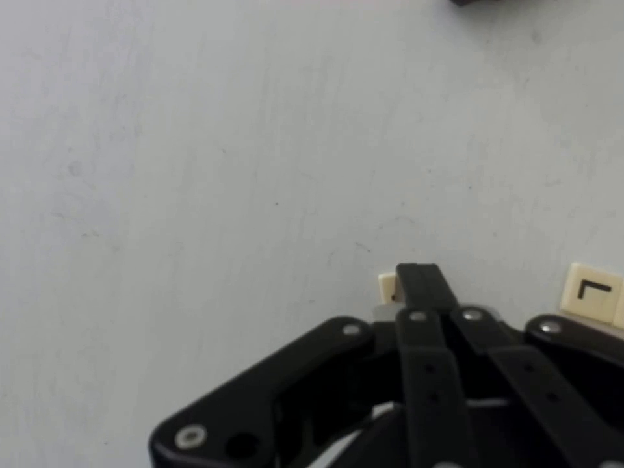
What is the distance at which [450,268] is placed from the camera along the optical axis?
0.175 metres

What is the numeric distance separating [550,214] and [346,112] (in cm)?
8.6

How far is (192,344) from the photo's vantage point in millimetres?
179

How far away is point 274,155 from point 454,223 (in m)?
0.072

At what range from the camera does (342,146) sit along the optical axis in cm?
18.0

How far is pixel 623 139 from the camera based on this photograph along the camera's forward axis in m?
0.174

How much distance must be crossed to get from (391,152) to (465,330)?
0.082 m

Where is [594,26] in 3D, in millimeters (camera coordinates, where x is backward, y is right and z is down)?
(-177, 107, -79)

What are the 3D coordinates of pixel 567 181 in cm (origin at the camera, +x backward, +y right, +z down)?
(-17.5, 9.6, -2.0)

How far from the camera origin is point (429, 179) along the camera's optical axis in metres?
0.177

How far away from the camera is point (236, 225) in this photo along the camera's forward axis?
0.591ft

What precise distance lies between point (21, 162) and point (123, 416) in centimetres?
10.2

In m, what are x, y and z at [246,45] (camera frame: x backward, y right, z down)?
(-0.183, -0.025, -0.072)

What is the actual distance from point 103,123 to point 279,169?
0.068 meters

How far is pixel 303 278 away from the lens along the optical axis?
0.584 ft

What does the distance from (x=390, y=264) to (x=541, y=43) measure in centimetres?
10.2

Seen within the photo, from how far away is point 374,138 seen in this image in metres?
0.179

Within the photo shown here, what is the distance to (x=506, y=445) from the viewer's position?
0.273ft
